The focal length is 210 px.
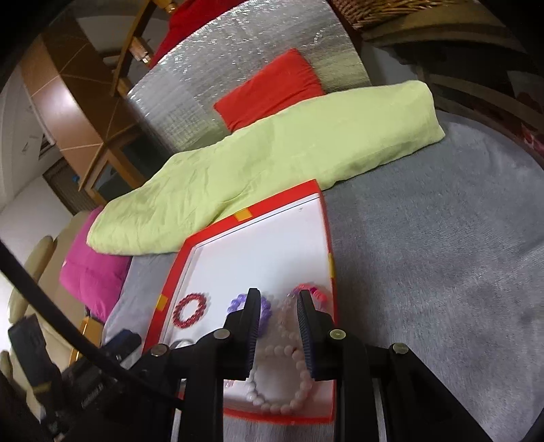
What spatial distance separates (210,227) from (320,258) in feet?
0.695

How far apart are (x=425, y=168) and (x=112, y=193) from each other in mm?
1279

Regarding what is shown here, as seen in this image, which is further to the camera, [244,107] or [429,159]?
[244,107]

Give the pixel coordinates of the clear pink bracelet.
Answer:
[289, 306]

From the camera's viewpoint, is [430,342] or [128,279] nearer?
[430,342]

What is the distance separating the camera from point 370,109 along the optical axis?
237 millimetres

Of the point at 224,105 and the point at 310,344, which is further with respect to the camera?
the point at 224,105

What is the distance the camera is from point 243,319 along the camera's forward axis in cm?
9.5

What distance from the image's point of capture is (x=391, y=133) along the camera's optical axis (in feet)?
0.751

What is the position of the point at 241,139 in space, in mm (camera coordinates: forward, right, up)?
(382, -69, 199)

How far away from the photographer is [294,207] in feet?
0.972

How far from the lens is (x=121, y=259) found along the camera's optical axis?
20.19 inches

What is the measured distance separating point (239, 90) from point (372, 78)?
53.5 cm

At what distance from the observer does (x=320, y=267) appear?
209 millimetres

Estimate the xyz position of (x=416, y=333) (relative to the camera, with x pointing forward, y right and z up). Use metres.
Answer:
(0.124, 0.110, -0.073)

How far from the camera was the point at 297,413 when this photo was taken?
0.396 ft

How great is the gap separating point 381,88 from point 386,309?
0.324 m

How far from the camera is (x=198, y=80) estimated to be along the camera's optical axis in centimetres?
64.4
